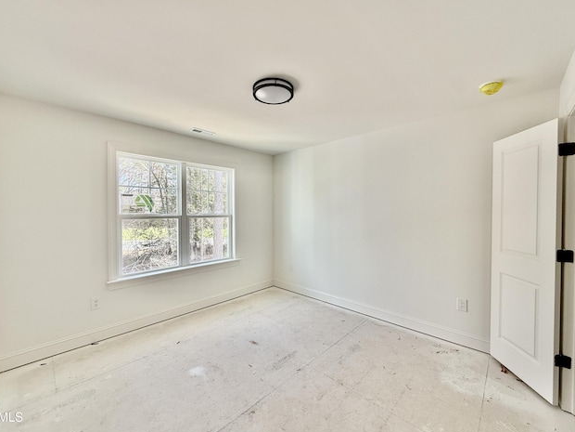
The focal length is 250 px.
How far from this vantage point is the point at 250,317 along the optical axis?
10.6 feet

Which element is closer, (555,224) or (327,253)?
(555,224)

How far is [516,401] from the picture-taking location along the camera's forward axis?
1.78 meters

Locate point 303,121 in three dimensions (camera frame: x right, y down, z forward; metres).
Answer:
(0.18, -1.08, 2.82)

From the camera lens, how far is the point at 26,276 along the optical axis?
2229 mm

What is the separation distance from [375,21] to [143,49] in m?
1.41

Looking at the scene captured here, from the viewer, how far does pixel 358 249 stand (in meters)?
3.39

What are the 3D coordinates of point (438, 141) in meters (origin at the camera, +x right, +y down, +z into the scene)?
(1.64, -0.81, 2.70)

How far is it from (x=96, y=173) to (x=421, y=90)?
3.27 metres

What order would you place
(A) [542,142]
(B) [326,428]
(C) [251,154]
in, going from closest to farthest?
1. (B) [326,428]
2. (A) [542,142]
3. (C) [251,154]

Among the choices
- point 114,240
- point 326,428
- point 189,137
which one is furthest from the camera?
point 189,137

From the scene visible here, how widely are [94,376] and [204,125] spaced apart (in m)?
2.65

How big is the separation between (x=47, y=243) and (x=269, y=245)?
295 centimetres

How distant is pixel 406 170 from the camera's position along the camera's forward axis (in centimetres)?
293

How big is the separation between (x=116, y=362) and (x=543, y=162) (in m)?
3.86

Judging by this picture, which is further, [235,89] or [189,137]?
[189,137]

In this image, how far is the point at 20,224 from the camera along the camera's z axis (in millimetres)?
2196

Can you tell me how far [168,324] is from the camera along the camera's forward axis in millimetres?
3022

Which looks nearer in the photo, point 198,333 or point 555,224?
point 555,224

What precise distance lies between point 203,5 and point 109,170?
2.19 metres

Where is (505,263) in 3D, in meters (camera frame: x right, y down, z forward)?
(1.86, 0.40, 2.13)

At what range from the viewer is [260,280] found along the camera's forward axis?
4.38 meters

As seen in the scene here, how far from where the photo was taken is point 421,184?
2830mm
